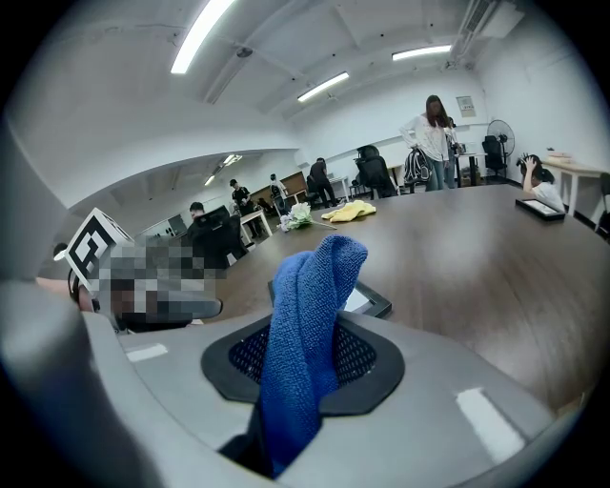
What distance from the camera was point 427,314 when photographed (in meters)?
0.144

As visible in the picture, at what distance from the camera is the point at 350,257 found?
3.82 inches

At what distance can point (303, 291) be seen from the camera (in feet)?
0.275

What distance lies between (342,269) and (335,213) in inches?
21.84

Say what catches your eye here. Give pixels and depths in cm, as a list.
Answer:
- blue cloth (310, 323): 7.5 cm

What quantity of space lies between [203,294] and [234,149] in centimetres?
340.0

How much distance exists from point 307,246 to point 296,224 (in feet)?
0.712

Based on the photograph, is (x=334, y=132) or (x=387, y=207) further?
(x=334, y=132)

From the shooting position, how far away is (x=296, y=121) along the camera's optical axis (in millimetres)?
3823

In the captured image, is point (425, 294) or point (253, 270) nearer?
point (425, 294)

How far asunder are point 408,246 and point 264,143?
13.103ft

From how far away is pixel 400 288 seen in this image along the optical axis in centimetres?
20.0

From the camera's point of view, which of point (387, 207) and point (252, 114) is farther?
point (252, 114)

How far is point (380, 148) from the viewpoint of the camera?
3.203 meters

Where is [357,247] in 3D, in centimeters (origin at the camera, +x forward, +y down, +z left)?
(10.0, 0.5, -3.7)

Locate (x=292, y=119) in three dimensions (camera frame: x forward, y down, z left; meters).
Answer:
(3.828, -3.893, 0.448)

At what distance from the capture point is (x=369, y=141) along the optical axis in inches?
127.71

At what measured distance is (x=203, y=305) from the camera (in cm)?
13.8
